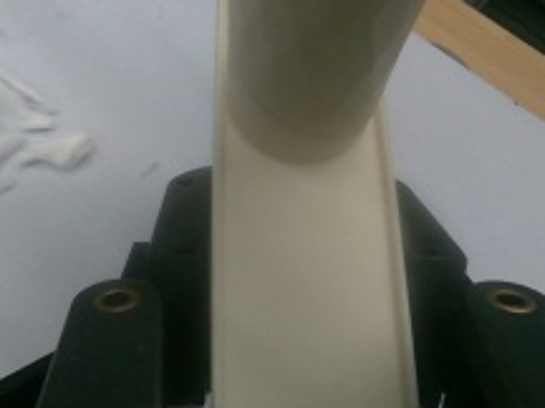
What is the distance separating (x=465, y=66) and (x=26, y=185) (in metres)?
0.28

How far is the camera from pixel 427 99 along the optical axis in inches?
11.80

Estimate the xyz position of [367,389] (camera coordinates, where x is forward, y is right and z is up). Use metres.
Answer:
(0.073, 0.012, -0.024)

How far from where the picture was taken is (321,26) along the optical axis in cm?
7.4

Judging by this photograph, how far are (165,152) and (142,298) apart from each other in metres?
0.16

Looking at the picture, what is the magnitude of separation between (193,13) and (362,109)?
21.6 cm

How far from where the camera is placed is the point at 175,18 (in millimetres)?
276

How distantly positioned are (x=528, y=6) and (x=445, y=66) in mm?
1399

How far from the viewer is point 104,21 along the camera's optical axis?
261 millimetres

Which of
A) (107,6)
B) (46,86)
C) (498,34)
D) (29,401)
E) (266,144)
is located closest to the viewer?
(29,401)

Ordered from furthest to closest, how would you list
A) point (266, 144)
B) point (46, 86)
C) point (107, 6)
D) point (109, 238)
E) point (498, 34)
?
point (498, 34) → point (107, 6) → point (46, 86) → point (109, 238) → point (266, 144)

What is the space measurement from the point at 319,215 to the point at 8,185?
15.7 centimetres

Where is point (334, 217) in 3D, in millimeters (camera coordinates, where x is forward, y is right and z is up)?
(86, 9, -2)

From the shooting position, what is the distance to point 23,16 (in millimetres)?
247

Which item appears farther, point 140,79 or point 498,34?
point 498,34

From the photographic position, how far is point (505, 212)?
0.27 m

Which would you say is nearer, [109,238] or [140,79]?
[109,238]

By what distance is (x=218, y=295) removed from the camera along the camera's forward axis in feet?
0.26

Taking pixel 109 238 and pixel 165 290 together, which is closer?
pixel 165 290

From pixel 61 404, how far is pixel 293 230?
4.2 cm

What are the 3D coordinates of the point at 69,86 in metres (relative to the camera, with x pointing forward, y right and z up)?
(0.233, -0.089, 0.051)

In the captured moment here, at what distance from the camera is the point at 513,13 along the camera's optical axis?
1.54 meters

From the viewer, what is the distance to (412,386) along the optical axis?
7.3 cm
